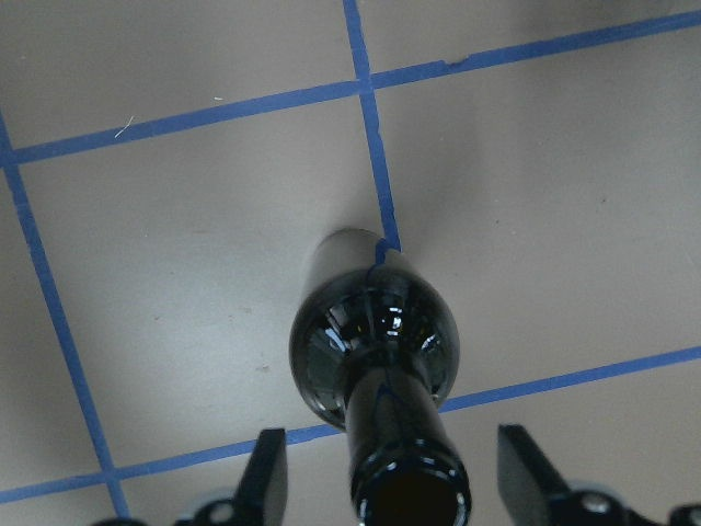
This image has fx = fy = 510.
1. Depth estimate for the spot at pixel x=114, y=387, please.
About 0.367 m from the camera.
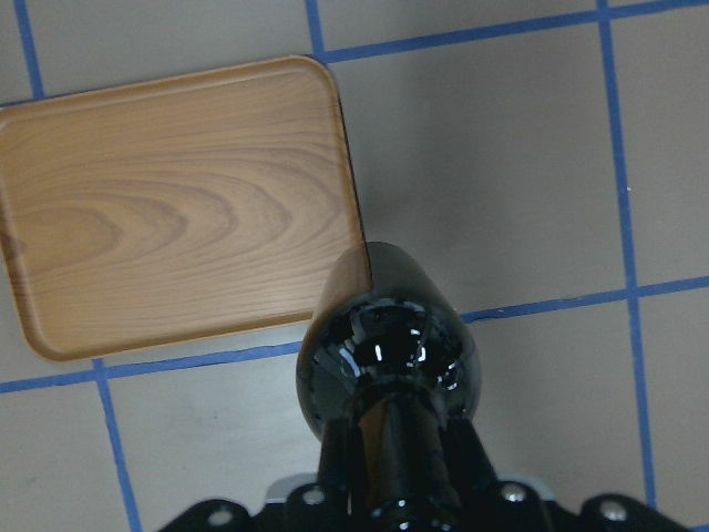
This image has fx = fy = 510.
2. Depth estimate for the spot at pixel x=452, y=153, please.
About 0.443 m from the camera.
